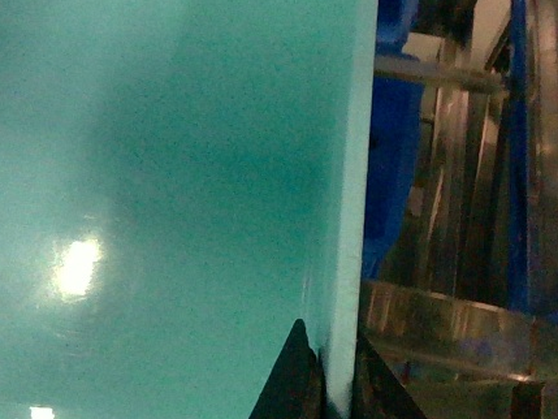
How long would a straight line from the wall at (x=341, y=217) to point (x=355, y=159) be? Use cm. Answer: 1.0 centimetres
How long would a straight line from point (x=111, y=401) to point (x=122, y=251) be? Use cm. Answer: 5.2 centimetres
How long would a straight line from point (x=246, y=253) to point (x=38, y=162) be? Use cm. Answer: 9.2 centimetres
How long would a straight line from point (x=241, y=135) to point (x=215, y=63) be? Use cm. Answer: 3.4 centimetres
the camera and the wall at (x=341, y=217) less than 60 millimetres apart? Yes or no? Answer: No
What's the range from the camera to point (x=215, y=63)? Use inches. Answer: 8.2 inches
